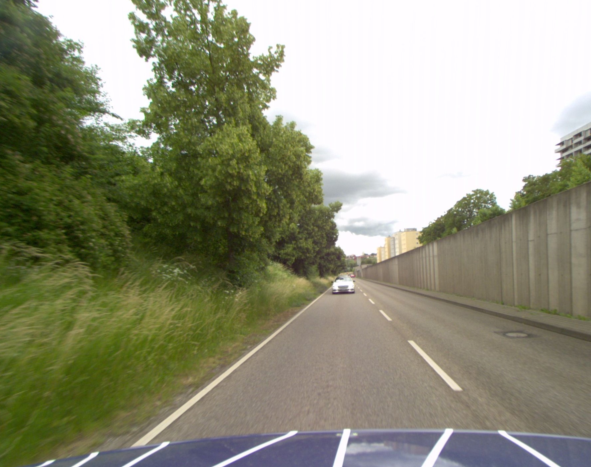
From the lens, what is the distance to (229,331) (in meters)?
8.38

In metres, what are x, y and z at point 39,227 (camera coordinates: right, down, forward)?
(-4.81, -0.03, 6.88)

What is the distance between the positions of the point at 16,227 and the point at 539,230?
1237cm

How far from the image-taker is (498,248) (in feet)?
33.7

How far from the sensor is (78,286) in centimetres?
592

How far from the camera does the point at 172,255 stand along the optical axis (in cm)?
1323

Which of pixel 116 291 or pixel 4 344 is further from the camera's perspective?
pixel 116 291

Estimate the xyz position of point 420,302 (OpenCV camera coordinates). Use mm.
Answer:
(6632, 3595, 14670)

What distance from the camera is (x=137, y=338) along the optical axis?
16.6 feet

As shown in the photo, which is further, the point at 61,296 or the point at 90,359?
the point at 61,296

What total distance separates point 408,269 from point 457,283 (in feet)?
42.1

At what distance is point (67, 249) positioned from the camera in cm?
725

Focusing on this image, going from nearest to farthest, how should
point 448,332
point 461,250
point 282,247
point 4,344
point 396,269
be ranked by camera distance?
point 4,344, point 448,332, point 461,250, point 282,247, point 396,269

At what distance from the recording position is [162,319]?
609 centimetres

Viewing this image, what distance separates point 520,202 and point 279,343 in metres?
47.8

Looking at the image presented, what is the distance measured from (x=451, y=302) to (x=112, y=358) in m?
12.7

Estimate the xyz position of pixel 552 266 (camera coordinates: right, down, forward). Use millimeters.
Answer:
(7180, 857, 7270)

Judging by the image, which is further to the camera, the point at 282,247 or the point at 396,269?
the point at 396,269

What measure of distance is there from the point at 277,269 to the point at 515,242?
17.7 metres

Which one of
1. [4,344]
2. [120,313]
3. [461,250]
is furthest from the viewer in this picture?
[461,250]

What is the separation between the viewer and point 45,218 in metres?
6.88

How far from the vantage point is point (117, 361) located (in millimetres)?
4445

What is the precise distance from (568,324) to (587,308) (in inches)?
25.6
